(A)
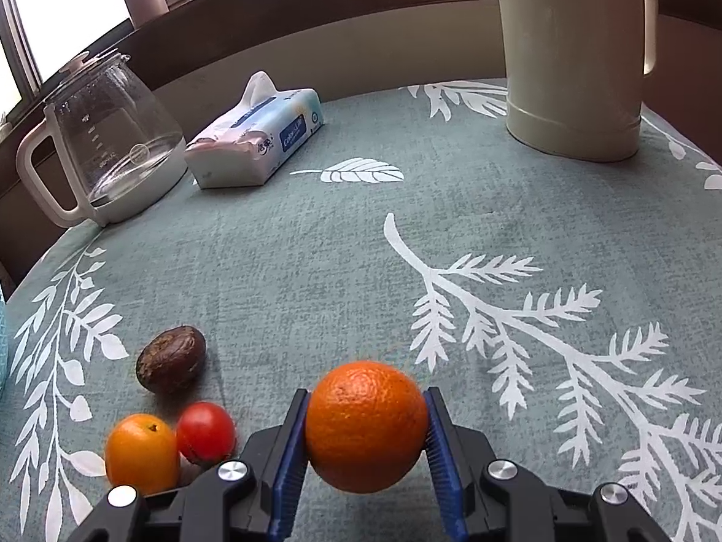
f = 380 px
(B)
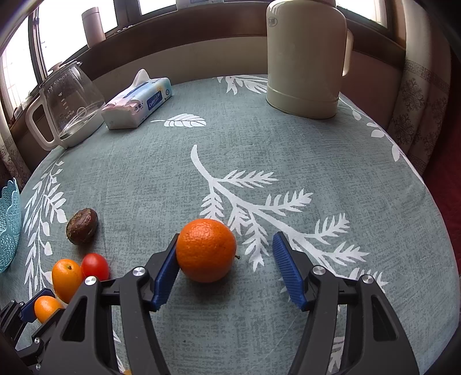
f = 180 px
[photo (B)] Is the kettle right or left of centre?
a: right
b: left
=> a
